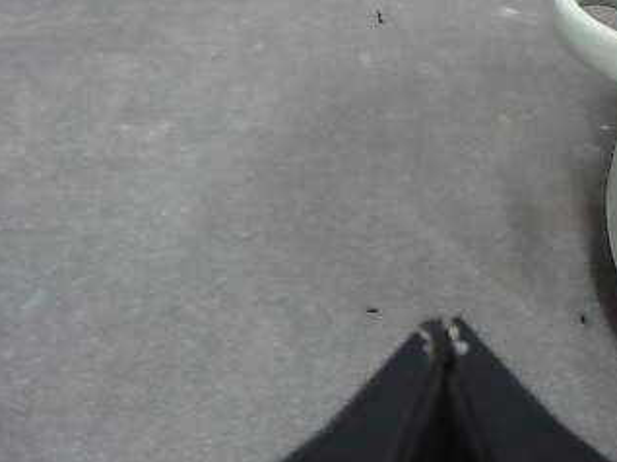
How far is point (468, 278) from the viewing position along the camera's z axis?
318 mm

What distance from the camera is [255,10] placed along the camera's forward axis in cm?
51.4

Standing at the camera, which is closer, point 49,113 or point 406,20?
point 49,113

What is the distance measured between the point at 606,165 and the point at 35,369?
235 mm

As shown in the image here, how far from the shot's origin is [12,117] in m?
0.426

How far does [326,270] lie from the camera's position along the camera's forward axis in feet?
1.071

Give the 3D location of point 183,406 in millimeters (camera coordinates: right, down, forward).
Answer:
(-37, 53, 281)

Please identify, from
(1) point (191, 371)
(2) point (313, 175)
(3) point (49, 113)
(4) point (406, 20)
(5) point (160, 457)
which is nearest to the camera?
(5) point (160, 457)

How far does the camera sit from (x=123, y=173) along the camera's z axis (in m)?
0.384

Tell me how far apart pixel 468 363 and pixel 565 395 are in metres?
0.174

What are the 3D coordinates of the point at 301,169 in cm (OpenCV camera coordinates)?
(-0.3, -2.6, 38.0)

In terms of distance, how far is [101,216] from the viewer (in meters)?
0.361

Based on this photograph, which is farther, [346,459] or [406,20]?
[406,20]

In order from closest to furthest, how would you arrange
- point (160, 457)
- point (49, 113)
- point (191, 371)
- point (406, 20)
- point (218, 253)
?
point (160, 457)
point (191, 371)
point (218, 253)
point (49, 113)
point (406, 20)

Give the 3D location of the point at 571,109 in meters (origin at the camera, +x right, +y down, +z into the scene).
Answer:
(0.126, -0.058, 0.409)

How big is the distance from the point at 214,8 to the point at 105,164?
0.165 metres

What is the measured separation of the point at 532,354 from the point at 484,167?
0.111m

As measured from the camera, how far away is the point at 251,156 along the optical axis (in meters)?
0.390

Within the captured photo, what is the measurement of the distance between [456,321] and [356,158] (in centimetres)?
11.0

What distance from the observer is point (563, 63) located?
17.63 inches

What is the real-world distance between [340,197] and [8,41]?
229 mm

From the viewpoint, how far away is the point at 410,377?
109mm

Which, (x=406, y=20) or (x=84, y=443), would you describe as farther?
(x=406, y=20)
